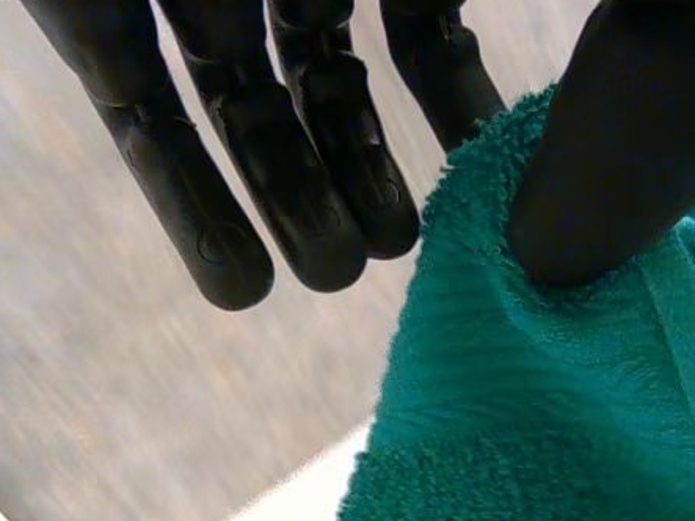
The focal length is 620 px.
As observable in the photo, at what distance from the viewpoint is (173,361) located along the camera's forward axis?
2.202 feet

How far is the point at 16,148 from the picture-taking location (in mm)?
613

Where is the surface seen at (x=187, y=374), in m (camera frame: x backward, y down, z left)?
(-0.676, 0.124, 0.172)

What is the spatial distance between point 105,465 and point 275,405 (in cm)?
18.9

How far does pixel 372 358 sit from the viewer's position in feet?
2.362

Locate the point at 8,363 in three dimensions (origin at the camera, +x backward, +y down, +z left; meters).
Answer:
(-0.639, 0.104, 0.338)

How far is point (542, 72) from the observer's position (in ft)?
2.352

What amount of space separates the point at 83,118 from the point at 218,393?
31.0 cm

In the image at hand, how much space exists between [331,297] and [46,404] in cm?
31.5

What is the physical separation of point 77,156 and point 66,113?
40 mm

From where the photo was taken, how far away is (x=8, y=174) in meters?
0.615

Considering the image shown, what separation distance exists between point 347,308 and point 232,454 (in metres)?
0.210

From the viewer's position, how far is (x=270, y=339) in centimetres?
69.0

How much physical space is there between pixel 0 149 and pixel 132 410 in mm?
287

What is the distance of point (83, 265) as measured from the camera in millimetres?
640

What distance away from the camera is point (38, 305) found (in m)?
0.637

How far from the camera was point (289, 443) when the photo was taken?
71.2 centimetres

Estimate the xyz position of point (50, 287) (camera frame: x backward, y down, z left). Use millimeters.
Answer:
(-637, 28, 294)
